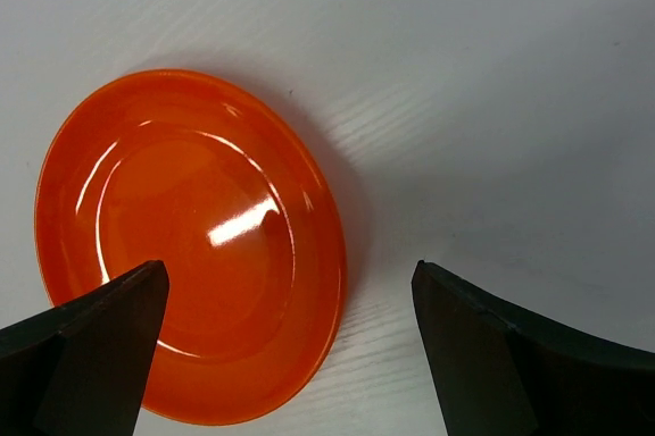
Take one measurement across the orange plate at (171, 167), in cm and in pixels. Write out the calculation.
True span ≈ 14.6 cm
Edge pixels: (76, 109), (312, 374)
Apparent span = √((312 - 76)² + (374 - 109)²) = 355 px
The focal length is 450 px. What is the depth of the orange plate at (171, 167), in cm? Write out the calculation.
Depth = focal length · true span / apparent span = 450 · 14.6 / 355 = 18.5 cm
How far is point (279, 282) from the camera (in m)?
0.182
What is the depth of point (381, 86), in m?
0.160
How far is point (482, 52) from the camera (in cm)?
14.6
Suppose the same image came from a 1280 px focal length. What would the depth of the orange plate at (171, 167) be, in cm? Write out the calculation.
Depth = focal length · true span / apparent span = 1280 · 14.6 / 355 = 52.6 cm
